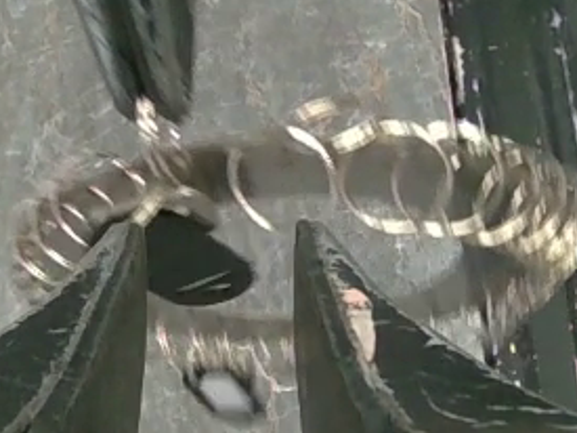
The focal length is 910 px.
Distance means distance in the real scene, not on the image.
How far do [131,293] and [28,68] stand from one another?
0.550m

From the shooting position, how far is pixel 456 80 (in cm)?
53.7

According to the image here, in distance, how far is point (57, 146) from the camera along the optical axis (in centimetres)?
59.1

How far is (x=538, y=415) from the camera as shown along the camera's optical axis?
78 millimetres

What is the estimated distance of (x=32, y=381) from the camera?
86 millimetres

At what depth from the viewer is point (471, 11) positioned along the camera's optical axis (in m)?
0.552

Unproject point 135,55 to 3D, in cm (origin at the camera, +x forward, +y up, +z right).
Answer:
(15.7, 2.9, -2.7)

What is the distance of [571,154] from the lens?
0.501 metres

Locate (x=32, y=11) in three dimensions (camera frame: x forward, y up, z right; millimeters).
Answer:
(645, 150, -188)

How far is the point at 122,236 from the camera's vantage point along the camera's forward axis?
137 mm

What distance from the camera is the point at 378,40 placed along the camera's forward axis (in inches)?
22.09

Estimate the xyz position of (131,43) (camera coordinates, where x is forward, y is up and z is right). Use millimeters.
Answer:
(156, 30, -28)

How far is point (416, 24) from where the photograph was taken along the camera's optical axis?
559 millimetres
